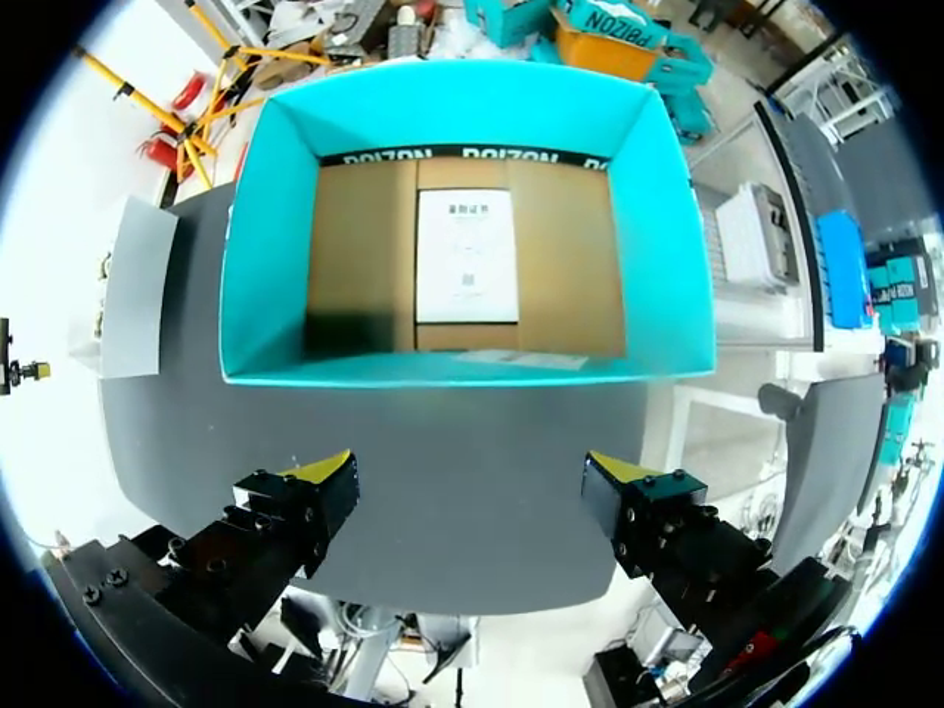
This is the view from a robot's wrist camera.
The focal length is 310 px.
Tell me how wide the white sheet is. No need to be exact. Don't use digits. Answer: one hundred fourteen millimetres
